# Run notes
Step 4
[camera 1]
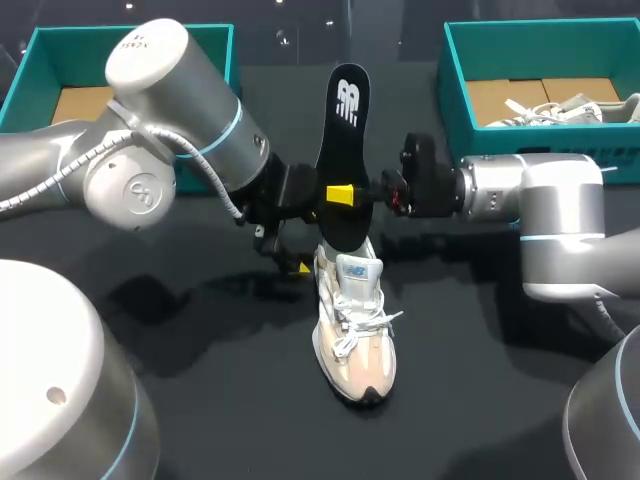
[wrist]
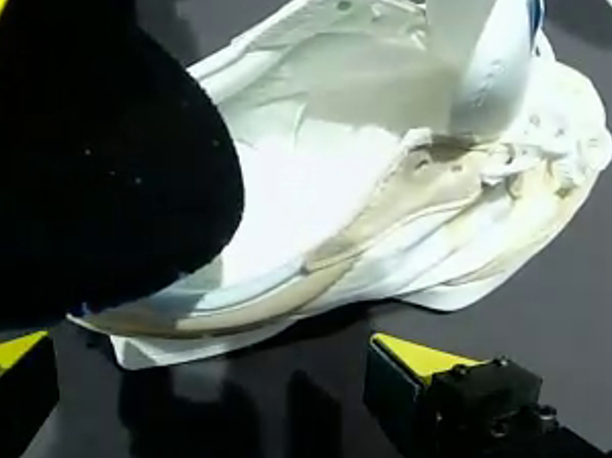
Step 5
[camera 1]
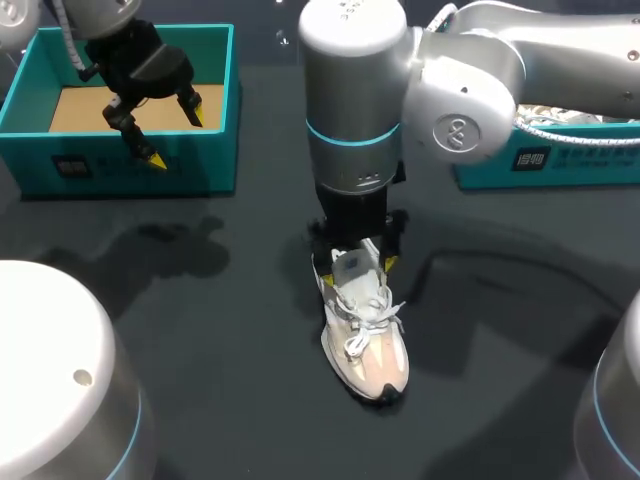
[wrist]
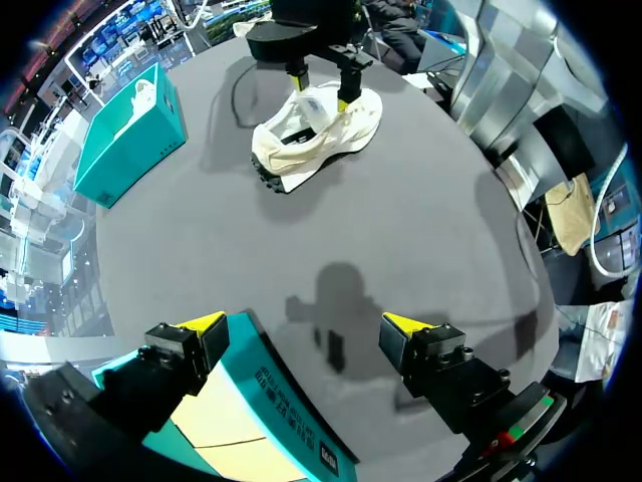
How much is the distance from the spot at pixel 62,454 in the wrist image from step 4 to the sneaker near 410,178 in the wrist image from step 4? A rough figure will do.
Approximately 0.19 m
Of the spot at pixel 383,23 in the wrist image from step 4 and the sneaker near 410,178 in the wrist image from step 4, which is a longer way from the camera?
The spot at pixel 383,23 in the wrist image from step 4
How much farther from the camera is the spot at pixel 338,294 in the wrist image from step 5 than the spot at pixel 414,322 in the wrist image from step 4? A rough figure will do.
0.11 m
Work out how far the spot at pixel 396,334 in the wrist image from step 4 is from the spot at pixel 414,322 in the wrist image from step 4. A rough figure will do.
Approximately 0.01 m
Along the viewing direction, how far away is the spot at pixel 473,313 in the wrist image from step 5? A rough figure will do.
Approximately 0.29 m
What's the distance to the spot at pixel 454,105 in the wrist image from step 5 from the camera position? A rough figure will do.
Approximately 0.61 m
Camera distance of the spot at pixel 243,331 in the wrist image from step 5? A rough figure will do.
Approximately 0.26 m
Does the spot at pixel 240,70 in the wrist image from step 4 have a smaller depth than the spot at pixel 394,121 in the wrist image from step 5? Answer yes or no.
Yes
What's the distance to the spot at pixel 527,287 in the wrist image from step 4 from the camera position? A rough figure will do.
Approximately 0.21 m
